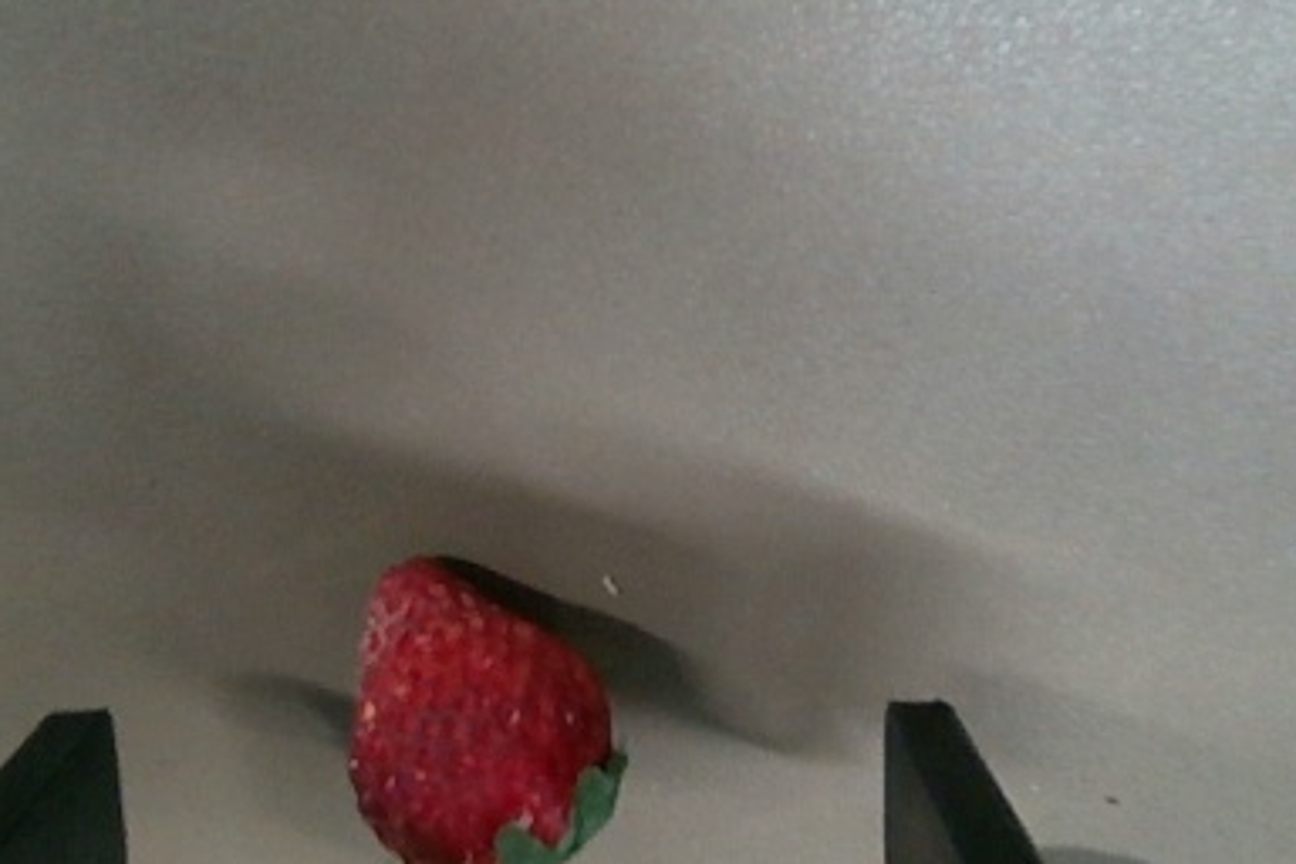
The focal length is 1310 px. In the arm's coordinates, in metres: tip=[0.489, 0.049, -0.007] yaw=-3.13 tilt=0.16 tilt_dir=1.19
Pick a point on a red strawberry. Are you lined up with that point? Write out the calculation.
Red strawberry: at (480, 761)
Spot straight below the gripper: (509, 781)
Offset right in the picture ~ 0.000 m
Offset up in the picture ~ 0.020 m
Picture right, in the arm's axes = (cos(yaw), sin(yaw)) = (cos(-3.13), sin(-3.13)) = (-1.000, -0.012)
Picture up, in the arm's axes = (-sin(yaw), cos(yaw)) = (0.012, -1.000)
Move = offset right * picture right + offset up * picture up = 0.000 * (-1.000, -0.012) + 0.020 * (0.012, -1.000) = (0.000, -0.020) m
Goal = tip + move = (0.489, 0.049) + (0.000, -0.020) = (0.489, 0.029) m
Distance to move = sqrt(0.000**2 + (-0.020)**2) = 0.02000 m
Lined up (within 0.02 m)? 0.02000 >= 0.02, so no
